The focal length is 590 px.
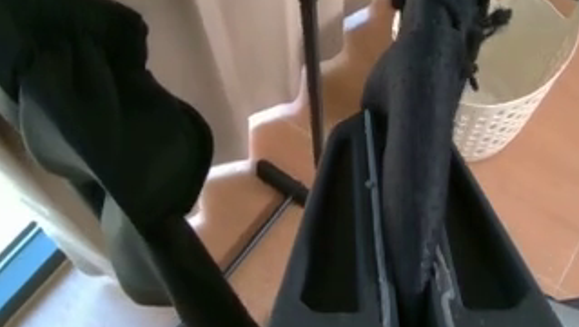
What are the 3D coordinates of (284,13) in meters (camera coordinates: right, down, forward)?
(-0.009, -0.325, 1.275)

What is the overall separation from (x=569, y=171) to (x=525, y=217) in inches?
7.35

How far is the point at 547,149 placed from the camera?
1505 millimetres

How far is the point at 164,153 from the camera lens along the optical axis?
41.2 centimetres

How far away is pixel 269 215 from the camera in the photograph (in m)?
1.468

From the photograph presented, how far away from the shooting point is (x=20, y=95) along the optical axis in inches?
13.37

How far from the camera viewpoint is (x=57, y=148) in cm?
36.0

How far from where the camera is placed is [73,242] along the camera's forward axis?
1.102m

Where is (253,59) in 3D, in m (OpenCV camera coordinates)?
(-0.080, -0.240, 1.359)

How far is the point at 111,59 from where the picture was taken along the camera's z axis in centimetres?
39.8

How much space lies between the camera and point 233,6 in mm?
1187

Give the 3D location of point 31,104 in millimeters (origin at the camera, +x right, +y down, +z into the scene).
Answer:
(-141, -33, 337)

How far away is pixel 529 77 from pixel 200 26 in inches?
33.17

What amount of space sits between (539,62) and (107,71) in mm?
1241

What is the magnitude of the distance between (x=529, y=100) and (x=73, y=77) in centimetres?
105.6

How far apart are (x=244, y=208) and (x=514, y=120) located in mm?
686

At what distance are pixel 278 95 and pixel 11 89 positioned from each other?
121.8cm

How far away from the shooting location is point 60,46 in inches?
13.91
